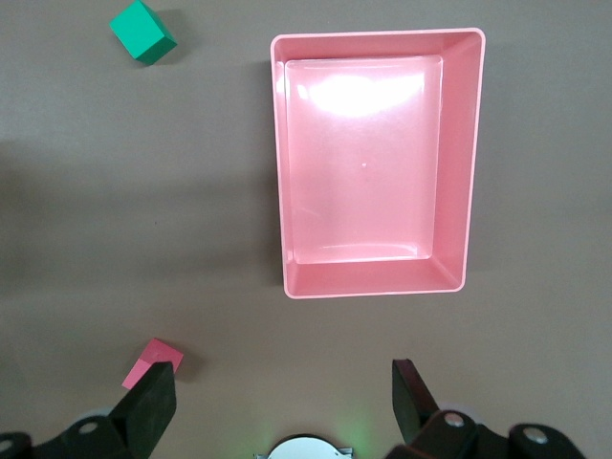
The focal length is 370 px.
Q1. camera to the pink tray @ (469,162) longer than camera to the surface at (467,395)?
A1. No

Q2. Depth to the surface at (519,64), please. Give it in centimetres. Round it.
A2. ~51 cm

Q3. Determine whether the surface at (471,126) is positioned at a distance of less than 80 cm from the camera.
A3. Yes

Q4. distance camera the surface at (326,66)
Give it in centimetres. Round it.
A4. ~50 cm

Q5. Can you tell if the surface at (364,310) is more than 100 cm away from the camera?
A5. No

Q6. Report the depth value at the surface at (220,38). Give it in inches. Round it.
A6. ~19 in

